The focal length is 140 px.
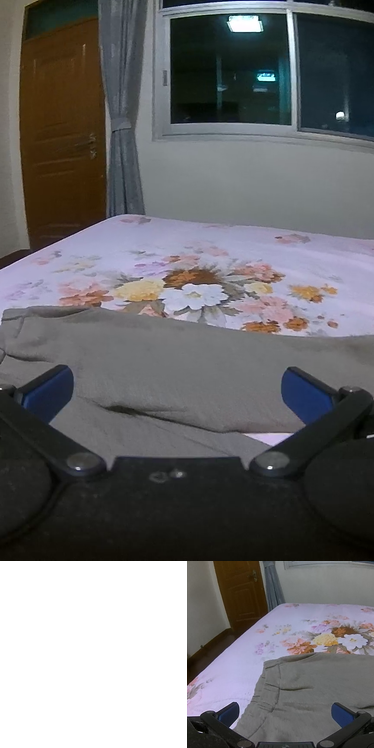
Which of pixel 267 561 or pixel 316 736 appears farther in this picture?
pixel 267 561

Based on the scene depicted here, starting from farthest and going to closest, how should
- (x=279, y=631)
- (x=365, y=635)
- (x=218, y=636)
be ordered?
(x=218, y=636) → (x=279, y=631) → (x=365, y=635)

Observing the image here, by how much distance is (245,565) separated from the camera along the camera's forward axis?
1815 mm

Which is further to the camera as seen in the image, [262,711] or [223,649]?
[223,649]

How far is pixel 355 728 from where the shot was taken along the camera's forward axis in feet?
0.221

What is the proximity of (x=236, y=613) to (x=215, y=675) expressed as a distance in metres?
2.117

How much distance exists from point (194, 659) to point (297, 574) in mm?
1977

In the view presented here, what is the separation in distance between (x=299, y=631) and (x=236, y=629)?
2109 millimetres

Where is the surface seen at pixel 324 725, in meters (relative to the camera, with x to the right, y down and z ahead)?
(0.092, 0.148, 0.256)

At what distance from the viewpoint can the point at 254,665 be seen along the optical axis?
498 mm

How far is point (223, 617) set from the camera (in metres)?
2.489

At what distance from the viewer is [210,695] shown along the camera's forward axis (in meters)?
0.397

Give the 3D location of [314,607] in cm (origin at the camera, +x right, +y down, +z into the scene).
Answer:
(26.9, -38.5, 107.5)

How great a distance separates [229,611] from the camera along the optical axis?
2.389 m

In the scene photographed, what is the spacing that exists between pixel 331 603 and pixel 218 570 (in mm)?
1964

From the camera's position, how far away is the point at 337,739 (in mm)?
59

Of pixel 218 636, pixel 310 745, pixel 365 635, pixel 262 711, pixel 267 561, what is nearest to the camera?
pixel 310 745

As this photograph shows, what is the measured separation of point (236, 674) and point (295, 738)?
310mm

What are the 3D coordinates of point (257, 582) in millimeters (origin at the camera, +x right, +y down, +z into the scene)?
(-357, -1102, 1922)

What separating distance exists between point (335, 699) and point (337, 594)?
177.2 cm

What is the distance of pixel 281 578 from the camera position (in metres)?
1.821

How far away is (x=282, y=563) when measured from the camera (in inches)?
66.62

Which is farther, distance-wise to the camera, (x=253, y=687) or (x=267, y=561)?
(x=267, y=561)
